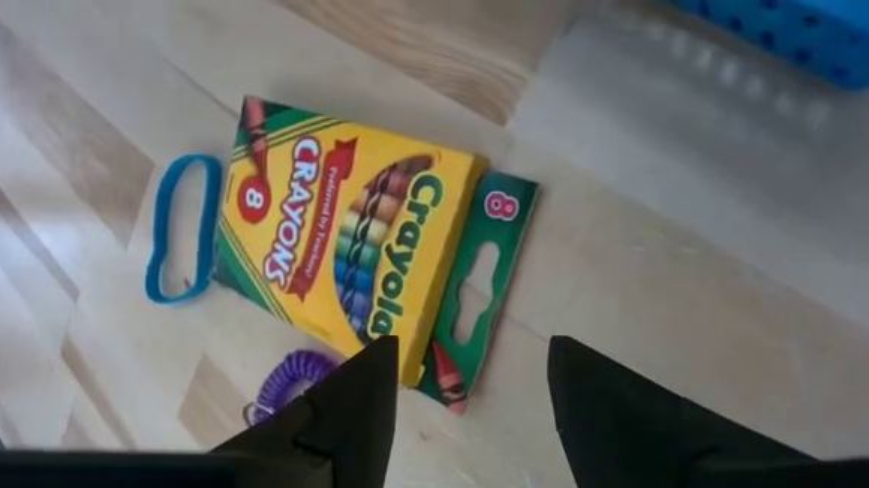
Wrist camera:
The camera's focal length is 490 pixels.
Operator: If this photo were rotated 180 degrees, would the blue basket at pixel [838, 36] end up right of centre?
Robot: no
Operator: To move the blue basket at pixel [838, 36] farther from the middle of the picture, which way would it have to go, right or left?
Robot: right
